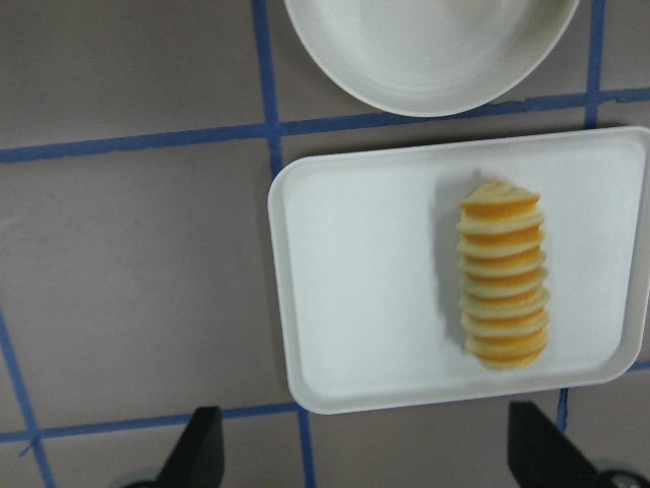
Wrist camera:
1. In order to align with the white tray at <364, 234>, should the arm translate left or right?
right
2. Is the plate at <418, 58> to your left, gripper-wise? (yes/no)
no
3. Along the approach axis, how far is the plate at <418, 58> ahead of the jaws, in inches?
7.5 inches
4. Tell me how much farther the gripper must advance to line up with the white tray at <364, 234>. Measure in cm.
21.8 centimeters
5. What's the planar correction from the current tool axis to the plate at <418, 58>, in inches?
2.0 inches to the right / 6.6 inches up
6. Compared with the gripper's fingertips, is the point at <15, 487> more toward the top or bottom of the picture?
bottom
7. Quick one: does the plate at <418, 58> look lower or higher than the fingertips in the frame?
higher
